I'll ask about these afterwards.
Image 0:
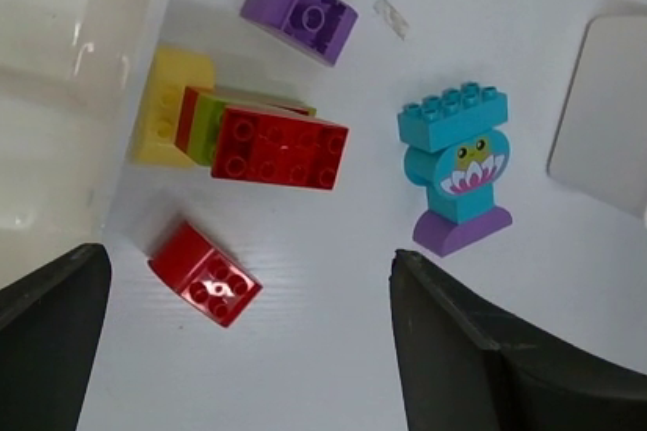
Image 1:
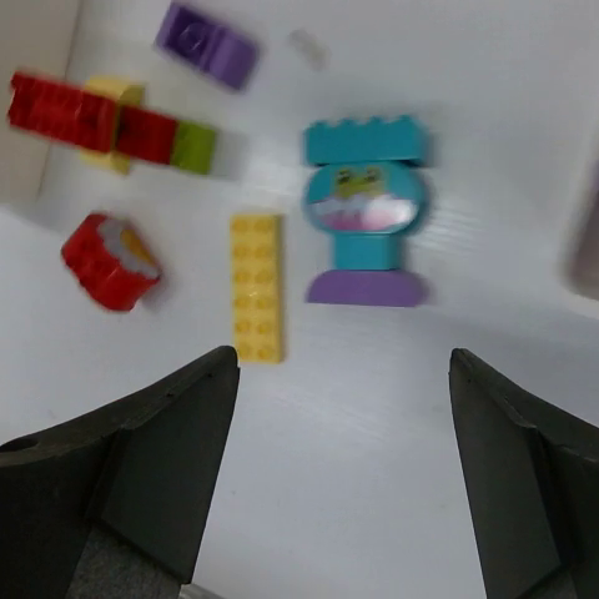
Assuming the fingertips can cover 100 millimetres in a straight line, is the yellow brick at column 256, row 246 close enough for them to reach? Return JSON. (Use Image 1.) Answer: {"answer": false}
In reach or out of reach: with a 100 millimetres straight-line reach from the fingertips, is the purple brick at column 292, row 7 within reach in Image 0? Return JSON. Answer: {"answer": false}
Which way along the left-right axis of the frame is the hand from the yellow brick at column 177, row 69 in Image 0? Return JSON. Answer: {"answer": "right"}
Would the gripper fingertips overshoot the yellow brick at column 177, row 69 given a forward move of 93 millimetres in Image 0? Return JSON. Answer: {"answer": false}
